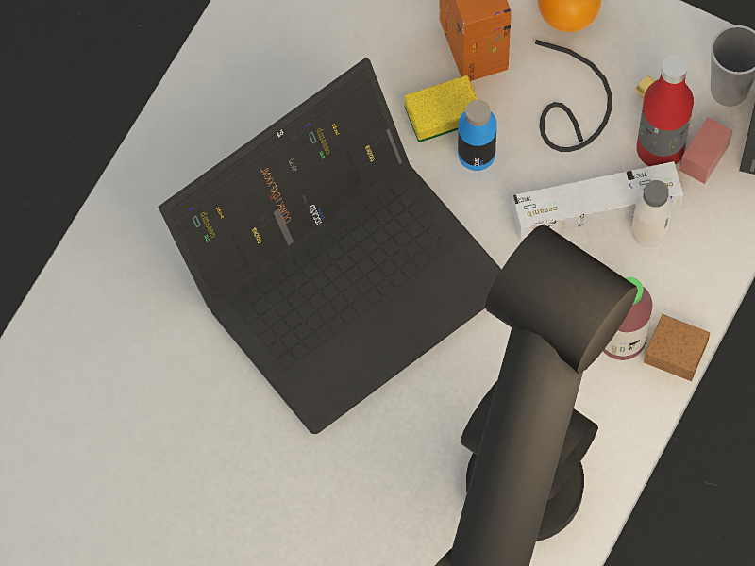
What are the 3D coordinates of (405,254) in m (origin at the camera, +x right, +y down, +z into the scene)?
(0.034, -0.035, 3.408)

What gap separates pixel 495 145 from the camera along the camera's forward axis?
3.437m

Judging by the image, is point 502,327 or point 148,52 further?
point 148,52

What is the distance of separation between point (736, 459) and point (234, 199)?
1129mm

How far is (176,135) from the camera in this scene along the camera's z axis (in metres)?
3.488

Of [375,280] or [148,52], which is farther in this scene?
[148,52]

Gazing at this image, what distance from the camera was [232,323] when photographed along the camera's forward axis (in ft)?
11.088

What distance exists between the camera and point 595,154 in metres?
3.466

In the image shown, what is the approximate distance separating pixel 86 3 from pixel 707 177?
135.1 cm

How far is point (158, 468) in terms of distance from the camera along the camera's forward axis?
3.325 metres

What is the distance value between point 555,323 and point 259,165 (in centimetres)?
64.7

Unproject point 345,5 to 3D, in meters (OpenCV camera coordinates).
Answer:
(-0.041, -0.357, 3.551)

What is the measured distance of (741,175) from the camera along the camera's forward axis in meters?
3.451

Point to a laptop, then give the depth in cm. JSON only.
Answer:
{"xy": [328, 251], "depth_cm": 341.1}

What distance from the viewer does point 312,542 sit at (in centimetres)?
328.7

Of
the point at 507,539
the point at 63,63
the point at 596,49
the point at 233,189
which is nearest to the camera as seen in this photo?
the point at 507,539

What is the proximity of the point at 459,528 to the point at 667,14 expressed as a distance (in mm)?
939

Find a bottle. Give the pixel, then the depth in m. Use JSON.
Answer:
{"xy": [652, 214], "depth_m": 3.332}

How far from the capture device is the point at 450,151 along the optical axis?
347.2cm
